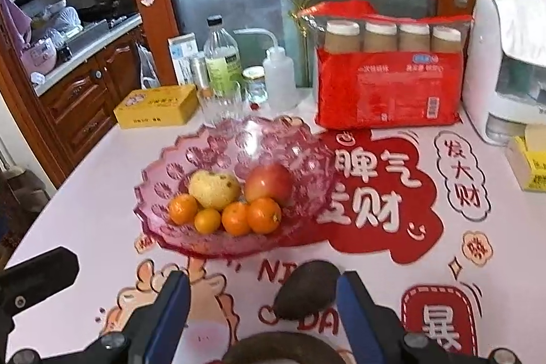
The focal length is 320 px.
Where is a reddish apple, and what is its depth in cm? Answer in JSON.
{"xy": [269, 183], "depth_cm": 41.3}
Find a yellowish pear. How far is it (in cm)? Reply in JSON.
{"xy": [215, 190], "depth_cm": 42.1}
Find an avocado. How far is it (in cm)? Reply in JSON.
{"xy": [307, 289], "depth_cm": 31.4}
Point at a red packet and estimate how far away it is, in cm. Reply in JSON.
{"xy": [388, 90], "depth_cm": 50.3}
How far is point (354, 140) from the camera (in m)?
0.55
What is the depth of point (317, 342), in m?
0.29
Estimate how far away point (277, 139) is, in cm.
49.8
